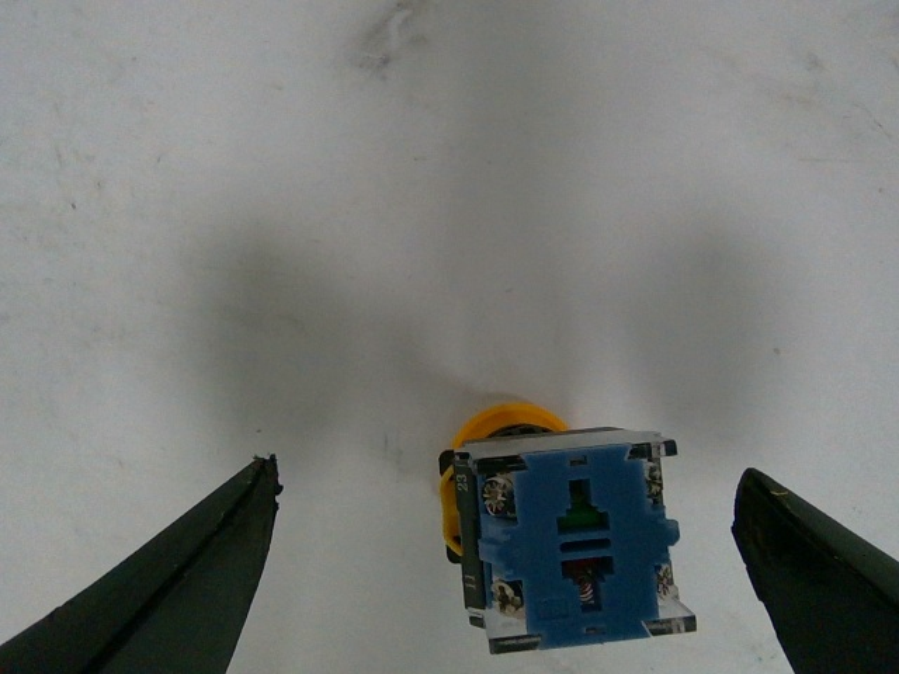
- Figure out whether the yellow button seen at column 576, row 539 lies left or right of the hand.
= right
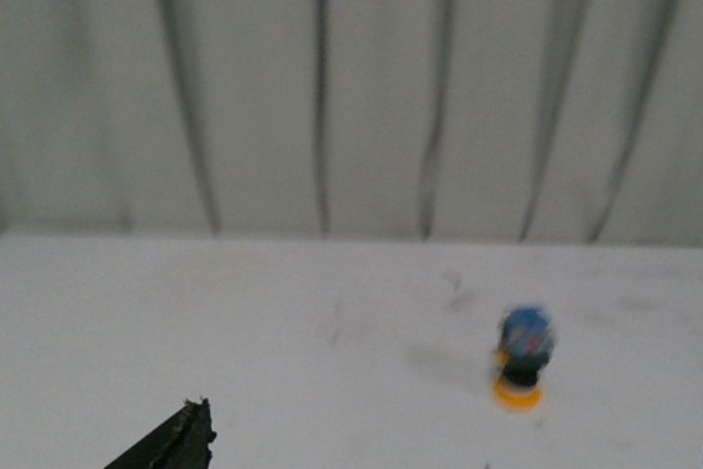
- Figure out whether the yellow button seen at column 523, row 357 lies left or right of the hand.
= right
